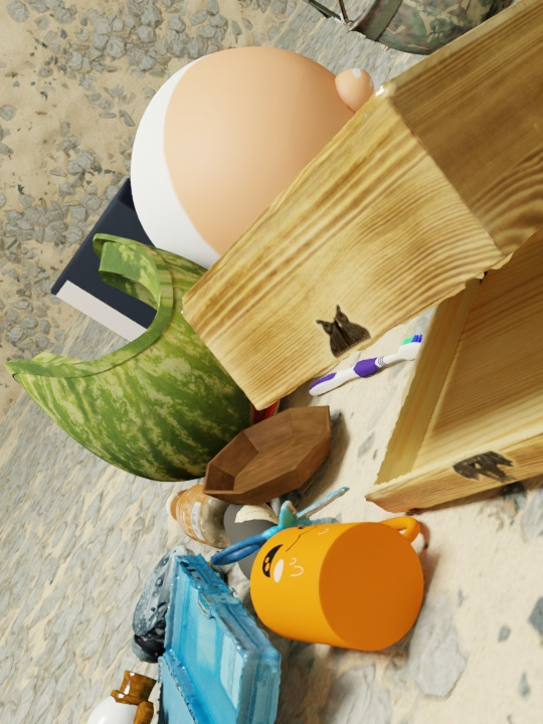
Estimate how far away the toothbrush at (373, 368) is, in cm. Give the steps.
Edges: (310, 394), (421, 343)
Actual size across the line of sight ≈ 11.1 cm
Size in pixels = √((421 − 310)² + (394 − 343)²) = 122 px
Focal length ≈ 920 px
Depth = focal length × actual size / size in pixels = 920 × 11.1 / 122 = 83.7 cm
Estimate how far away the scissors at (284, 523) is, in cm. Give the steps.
Edges: (209, 563), (347, 487)
Actual size across the line of sight ≈ 11.4 cm
Size in pixels = √((347 − 209)² + (563 − 487)²) = 158 px
Depth = focal length × actual size / size in pixels = 920 × 11.4 / 158 = 66.4 cm
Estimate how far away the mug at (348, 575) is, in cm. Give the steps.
Edges: (250, 583), (425, 583)
Actual size across the line of sight ≈ 11.6 cm
Size in pixels = 425 − 250 = 175 px
Depth = focal length × actual size / size in pixels = 920 × 11.6 / 175 = 61.0 cm
